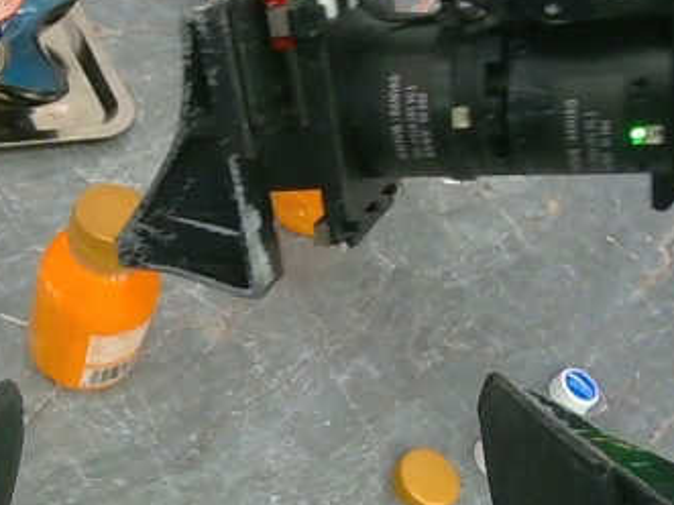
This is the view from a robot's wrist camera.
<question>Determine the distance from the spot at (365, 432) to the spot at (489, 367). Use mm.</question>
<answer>About 122 mm.</answer>
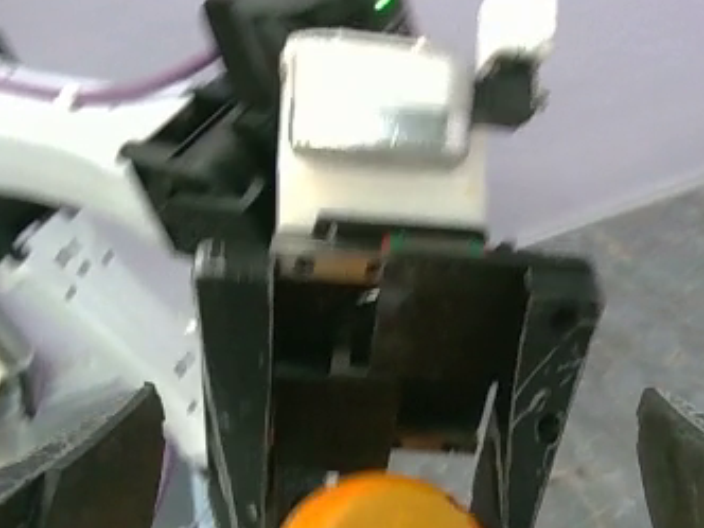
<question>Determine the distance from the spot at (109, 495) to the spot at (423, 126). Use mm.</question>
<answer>About 109 mm.</answer>
